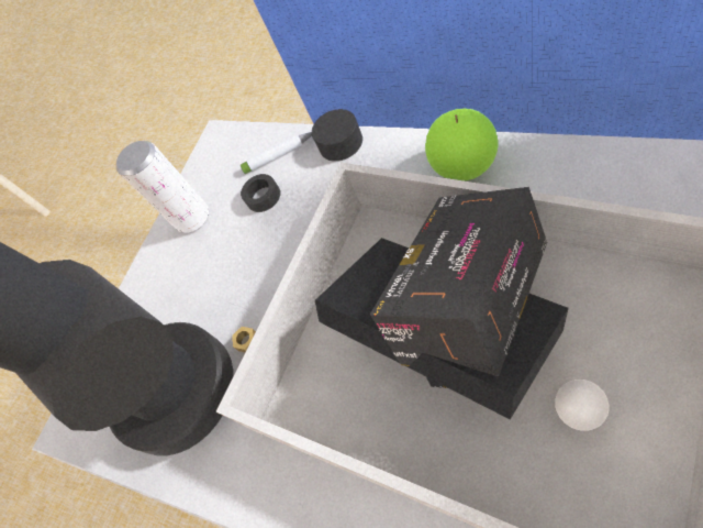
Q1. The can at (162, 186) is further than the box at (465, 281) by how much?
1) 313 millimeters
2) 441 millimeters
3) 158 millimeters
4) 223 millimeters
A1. 4) 223 millimeters

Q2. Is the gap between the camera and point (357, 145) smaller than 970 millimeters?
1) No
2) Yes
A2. 2) Yes

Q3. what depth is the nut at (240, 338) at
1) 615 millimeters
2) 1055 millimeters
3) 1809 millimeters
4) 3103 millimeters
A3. 1) 615 millimeters

